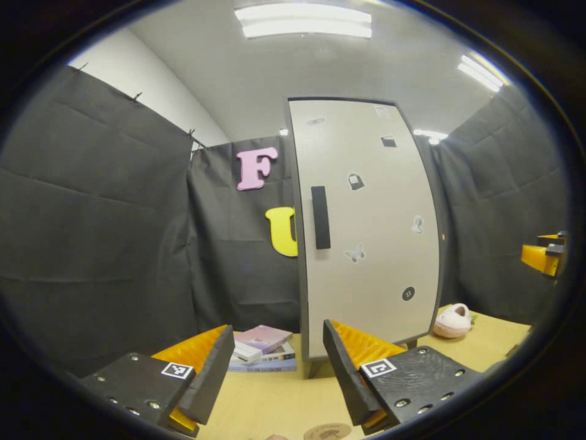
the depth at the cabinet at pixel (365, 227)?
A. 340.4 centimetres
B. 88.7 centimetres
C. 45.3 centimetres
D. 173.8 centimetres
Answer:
C
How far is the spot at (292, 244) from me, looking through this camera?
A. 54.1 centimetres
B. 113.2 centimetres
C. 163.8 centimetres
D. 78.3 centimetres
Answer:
B
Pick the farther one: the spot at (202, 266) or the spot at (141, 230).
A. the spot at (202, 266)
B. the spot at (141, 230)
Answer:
A
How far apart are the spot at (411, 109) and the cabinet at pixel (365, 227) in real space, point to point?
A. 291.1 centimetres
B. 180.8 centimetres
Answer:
A
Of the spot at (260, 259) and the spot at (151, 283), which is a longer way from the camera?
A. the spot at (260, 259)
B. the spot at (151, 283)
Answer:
A
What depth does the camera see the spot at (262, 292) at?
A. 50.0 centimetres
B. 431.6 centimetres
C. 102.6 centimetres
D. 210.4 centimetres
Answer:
C
